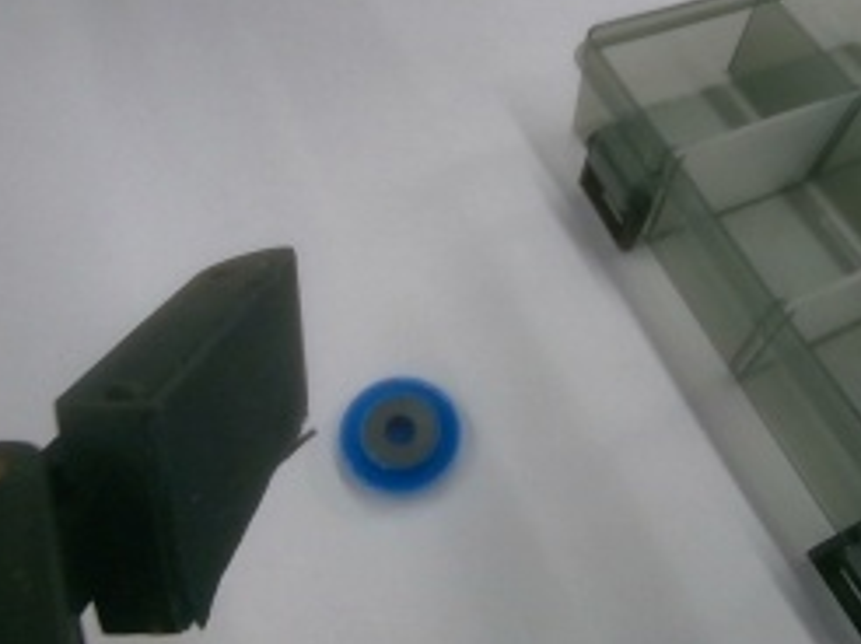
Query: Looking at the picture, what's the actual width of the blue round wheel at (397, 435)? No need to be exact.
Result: 0.03 m
